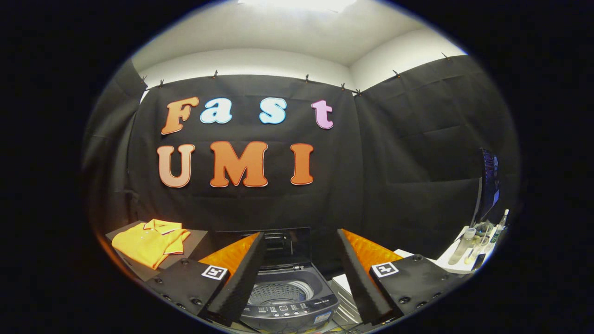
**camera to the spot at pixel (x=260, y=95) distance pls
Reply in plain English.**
Roughly 39.0 inches.

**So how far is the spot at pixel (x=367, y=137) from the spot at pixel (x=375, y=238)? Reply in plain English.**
Roughly 39.6 inches in a straight line.

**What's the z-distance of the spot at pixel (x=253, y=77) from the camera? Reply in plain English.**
It's about 38.7 inches away.

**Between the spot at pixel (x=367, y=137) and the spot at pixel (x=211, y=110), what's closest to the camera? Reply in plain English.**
That would be the spot at pixel (x=211, y=110).

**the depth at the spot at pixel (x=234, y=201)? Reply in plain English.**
Somewhere near 34.2 inches.

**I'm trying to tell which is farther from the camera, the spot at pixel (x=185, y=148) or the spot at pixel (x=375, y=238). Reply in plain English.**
The farther one is the spot at pixel (x=375, y=238).

